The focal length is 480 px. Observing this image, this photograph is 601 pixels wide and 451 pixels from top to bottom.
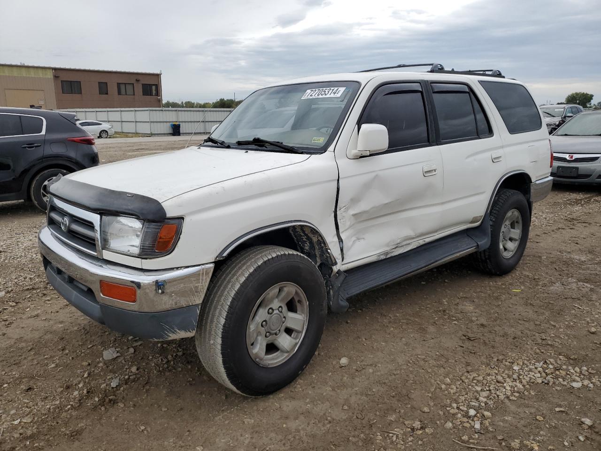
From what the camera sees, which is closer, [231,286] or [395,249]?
[231,286]

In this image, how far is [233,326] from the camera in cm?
262

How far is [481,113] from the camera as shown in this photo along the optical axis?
4.49m

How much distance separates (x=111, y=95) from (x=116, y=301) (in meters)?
54.6

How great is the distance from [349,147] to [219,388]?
70.9 inches

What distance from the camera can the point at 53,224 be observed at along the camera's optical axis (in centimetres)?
327

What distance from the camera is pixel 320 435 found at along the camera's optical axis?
2.62m

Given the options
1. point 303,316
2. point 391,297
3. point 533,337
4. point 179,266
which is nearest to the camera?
point 179,266

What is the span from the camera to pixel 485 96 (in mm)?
4590

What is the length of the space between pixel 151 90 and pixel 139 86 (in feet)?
4.78

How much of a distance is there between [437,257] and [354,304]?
2.76 feet

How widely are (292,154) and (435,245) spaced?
1.68 meters

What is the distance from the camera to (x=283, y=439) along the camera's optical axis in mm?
2594

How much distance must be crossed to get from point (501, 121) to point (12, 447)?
4.61m

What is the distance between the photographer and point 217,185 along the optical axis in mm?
2656

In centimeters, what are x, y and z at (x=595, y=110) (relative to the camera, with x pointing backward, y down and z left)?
(-1093, -262, -671)

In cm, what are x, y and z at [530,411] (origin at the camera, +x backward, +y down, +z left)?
(-279, 108, -134)

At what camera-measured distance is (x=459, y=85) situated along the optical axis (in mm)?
4355

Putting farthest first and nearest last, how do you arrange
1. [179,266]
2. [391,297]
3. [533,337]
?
1. [391,297]
2. [533,337]
3. [179,266]

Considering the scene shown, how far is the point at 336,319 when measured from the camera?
13.1 ft

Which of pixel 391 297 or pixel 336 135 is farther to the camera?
pixel 391 297

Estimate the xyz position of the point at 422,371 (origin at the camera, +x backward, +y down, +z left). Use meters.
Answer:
(-3.23, 0.98, -0.82)

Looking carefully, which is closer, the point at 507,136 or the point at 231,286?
the point at 231,286
